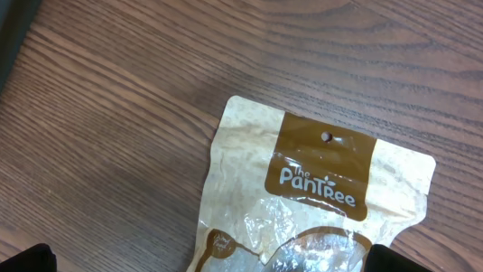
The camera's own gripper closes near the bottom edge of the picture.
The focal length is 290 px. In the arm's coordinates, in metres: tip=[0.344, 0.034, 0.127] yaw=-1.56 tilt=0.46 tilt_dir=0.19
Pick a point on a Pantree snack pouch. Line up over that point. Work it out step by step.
Pantree snack pouch: at (315, 192)
Spot straight below the gripper: (217, 203)
Offset right in the image ≈ 0.067 m
Offset up in the image ≈ 0.011 m
Image right, in the arm's axes = (cos(yaw), sin(yaw)) = (cos(-1.56), sin(-1.56)) = (0.011, -1.000)
Image up, in the arm's axes = (-sin(yaw), cos(yaw)) = (1.000, 0.011)
Move = offset right × image right + offset up × image up = 0.067 × (0.011, -1.000) + 0.011 × (1.000, 0.011) = (0.012, -0.067) m
New position = tip + move = (0.344, 0.034) + (0.012, -0.067) = (0.356, -0.033) m
Distance to move = √(0.012² + (-0.067)²) = 0.068 m
Lined up before moving (within 0.02 m)? 0.068 ≥ 0.02, so no
